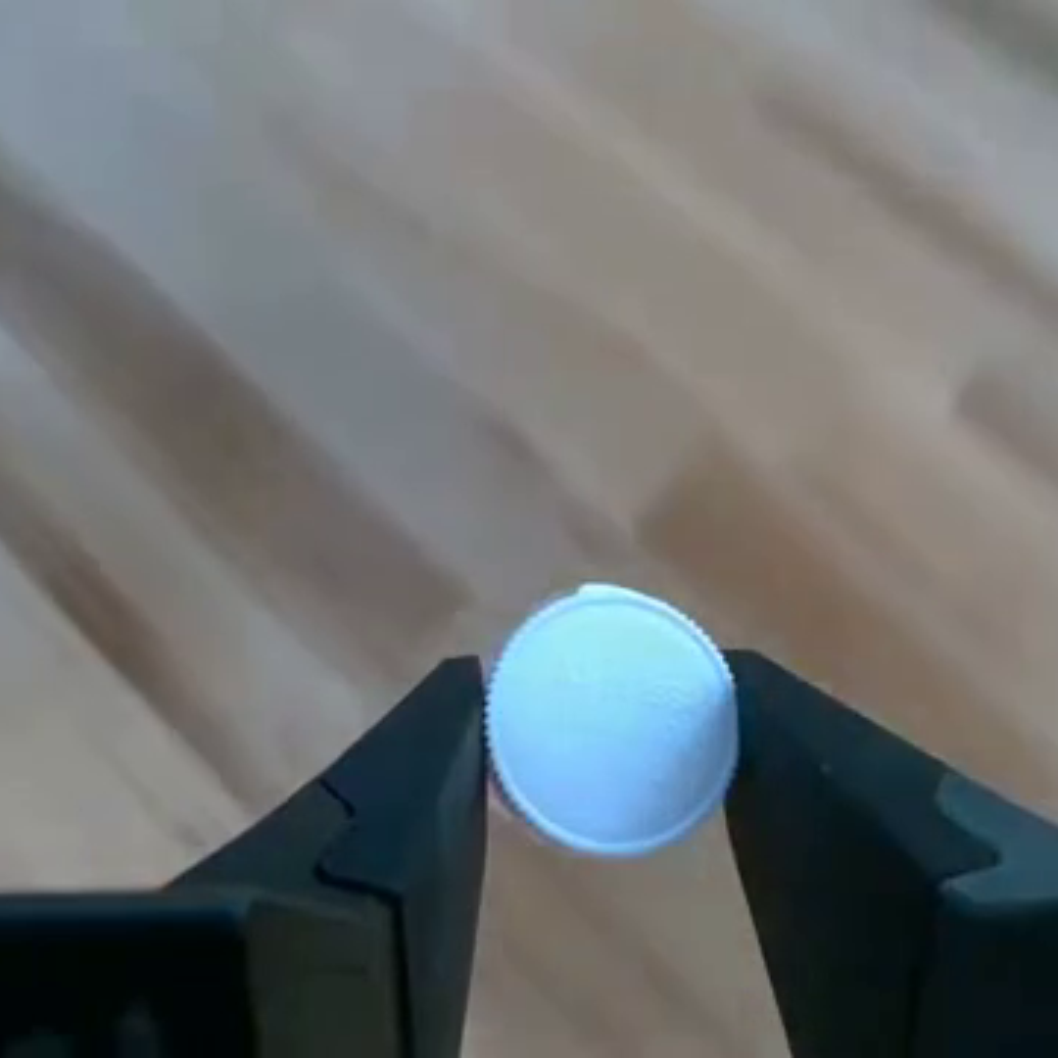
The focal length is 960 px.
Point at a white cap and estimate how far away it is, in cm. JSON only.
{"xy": [612, 721], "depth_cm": 9.6}
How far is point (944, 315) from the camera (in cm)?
28.9
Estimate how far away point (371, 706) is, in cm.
26.8
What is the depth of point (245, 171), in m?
0.309
